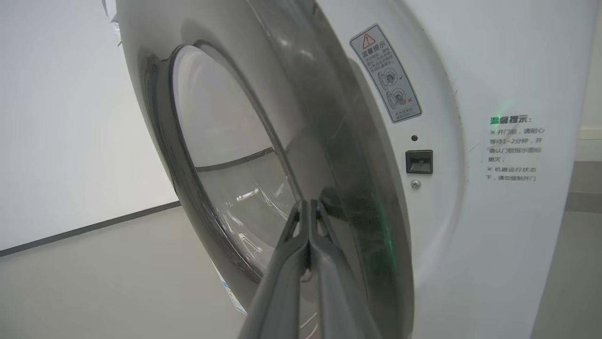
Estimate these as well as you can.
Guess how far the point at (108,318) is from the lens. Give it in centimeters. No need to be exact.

73 centimeters

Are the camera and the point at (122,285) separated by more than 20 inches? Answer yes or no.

Yes

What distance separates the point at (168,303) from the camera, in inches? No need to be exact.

29 inches

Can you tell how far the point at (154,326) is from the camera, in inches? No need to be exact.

26 inches

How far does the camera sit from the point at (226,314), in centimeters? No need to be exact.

65 centimeters

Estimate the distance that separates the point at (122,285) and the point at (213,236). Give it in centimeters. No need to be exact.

79 centimeters

